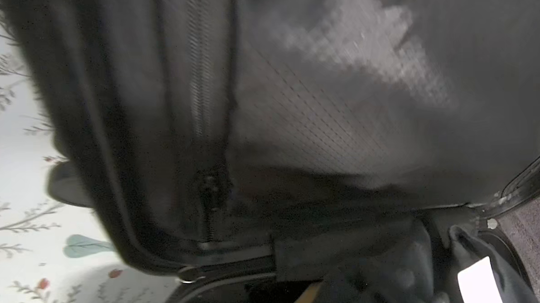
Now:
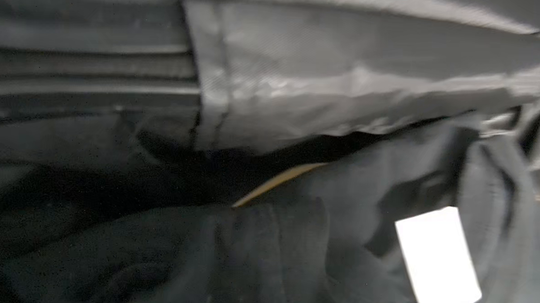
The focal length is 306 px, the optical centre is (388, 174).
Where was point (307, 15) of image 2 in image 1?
[323, 230]
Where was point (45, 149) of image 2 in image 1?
[215, 297]
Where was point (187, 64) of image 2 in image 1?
[272, 261]
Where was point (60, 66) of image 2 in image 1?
[231, 270]
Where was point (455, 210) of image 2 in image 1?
out of view
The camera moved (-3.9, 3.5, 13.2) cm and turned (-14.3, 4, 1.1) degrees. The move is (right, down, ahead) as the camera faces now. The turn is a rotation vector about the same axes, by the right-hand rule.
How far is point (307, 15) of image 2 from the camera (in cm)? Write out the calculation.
Same point in image 1: (323, 230)
Lens distortion: small, but non-square pixels can throw off triangulation
Estimated depth ≈ 10.9 cm
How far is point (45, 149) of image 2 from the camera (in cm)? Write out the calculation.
Same point in image 1: (215, 297)
Lens distortion: small, but non-square pixels can throw off triangulation
Estimated depth ≈ 8.4 cm
